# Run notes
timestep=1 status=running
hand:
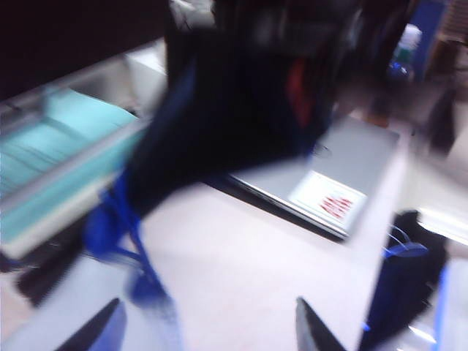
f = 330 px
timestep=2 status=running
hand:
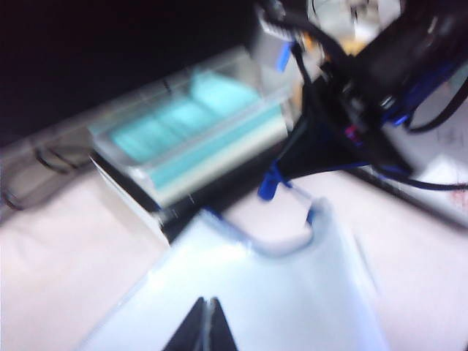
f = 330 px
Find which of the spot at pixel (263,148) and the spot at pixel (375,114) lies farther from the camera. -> the spot at pixel (263,148)
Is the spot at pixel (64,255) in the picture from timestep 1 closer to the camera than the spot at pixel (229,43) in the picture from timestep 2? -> yes
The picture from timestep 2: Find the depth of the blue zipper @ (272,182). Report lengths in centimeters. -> approximately 27 centimeters
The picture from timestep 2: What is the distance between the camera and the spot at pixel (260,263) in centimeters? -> approximately 42 centimeters
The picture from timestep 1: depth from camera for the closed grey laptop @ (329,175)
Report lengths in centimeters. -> approximately 56 centimeters
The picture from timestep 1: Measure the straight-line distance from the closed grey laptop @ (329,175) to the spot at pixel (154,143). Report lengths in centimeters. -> approximately 47 centimeters
